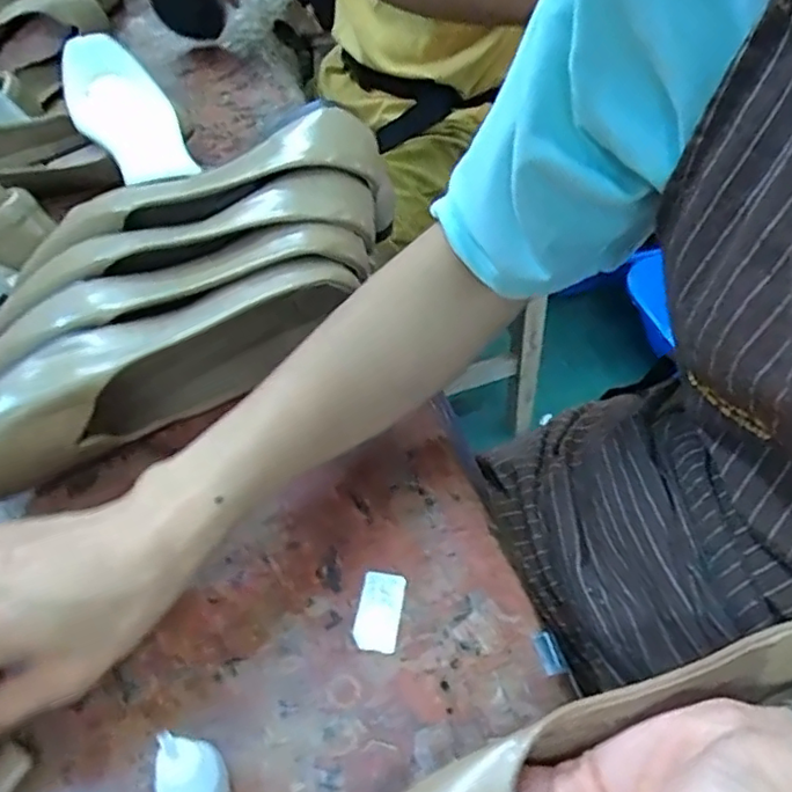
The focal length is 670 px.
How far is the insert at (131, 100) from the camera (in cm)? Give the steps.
Edges: (66, 41), (177, 178)
True size ≈ 17.5 cm
Size in pixels = sqrt((177 - 66)^2 + (178 - 41)^2) = 176 px
Depth = focal length * true size / size in pixels = 670 * 17.5 / 176 = 66.6 cm
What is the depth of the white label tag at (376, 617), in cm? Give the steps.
Edges: (385, 572), (371, 652)
True size ≈ 4.0 cm
Size in pixels = sqrt((385 - 371)^2 + (652 - 572)^2) = 81 px
Depth = focal length * true size / size in pixels = 670 * 4.0 / 81 = 33.1 cm
